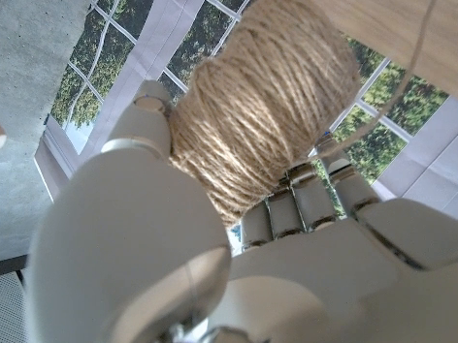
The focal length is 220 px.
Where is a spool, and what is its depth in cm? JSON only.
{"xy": [260, 101], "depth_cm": 8.6}
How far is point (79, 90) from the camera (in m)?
0.741
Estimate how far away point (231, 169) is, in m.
0.093
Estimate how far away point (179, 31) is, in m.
0.581
